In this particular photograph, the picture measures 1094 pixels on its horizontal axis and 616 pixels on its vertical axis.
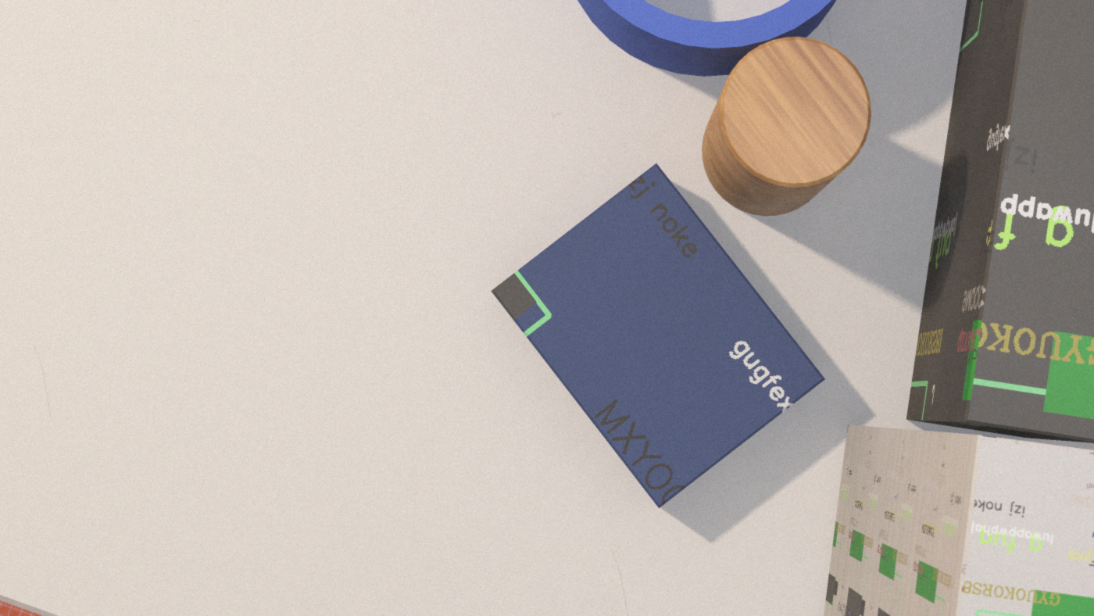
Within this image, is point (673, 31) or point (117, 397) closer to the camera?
point (673, 31)

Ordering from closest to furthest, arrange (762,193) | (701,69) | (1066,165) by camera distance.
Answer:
(1066,165) < (762,193) < (701,69)

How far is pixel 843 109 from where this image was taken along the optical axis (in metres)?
0.520

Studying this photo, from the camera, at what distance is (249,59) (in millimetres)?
606

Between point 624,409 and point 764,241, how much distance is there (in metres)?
0.071

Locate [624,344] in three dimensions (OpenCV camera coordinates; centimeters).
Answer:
(2.3, 1.1, 57.8)

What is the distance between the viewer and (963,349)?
52.0cm

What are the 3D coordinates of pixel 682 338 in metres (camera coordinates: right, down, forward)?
(0.040, 0.009, 0.578)

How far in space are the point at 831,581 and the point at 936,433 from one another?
15.1 centimetres

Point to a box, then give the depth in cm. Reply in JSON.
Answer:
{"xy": [658, 335], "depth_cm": 57.8}

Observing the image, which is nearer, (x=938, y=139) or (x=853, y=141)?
(x=853, y=141)

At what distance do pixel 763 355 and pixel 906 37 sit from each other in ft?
0.364

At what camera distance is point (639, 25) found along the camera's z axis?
556 millimetres

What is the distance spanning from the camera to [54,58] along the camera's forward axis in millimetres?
607

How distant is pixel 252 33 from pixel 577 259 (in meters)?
0.126

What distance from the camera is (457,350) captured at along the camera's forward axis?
0.600 m

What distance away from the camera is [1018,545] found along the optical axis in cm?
39.7

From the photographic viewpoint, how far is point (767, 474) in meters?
0.597
